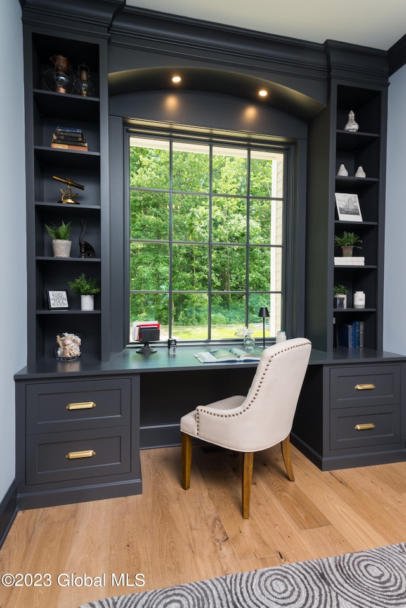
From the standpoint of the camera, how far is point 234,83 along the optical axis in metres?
2.64

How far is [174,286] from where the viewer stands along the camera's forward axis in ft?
9.56

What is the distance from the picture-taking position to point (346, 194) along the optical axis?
293cm

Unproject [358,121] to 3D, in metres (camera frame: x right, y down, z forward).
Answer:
(1.34, -1.57, 3.03)

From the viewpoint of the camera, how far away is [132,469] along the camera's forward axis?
215 centimetres

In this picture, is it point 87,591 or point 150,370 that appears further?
point 150,370

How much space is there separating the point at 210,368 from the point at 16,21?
2330 millimetres

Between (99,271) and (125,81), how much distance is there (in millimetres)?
1345

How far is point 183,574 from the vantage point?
1541 mm

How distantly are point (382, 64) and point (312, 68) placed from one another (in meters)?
0.57

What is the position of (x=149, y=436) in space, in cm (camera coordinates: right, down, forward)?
(-42, 104, 276)

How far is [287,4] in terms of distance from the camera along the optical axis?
2.21m

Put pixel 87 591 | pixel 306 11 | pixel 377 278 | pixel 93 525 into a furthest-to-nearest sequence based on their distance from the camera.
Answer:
pixel 377 278 → pixel 306 11 → pixel 93 525 → pixel 87 591

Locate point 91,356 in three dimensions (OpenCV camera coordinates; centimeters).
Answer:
(-79, 37, 249)

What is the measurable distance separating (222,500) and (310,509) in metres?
0.51

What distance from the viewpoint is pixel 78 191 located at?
2.56m

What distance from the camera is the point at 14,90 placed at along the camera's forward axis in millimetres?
1959

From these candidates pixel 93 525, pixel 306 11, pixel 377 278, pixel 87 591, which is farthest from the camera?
pixel 377 278

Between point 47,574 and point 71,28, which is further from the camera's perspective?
point 71,28

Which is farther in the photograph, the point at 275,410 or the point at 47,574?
the point at 275,410

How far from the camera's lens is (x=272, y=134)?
291 centimetres

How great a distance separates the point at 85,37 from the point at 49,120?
58 cm

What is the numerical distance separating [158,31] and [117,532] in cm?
304
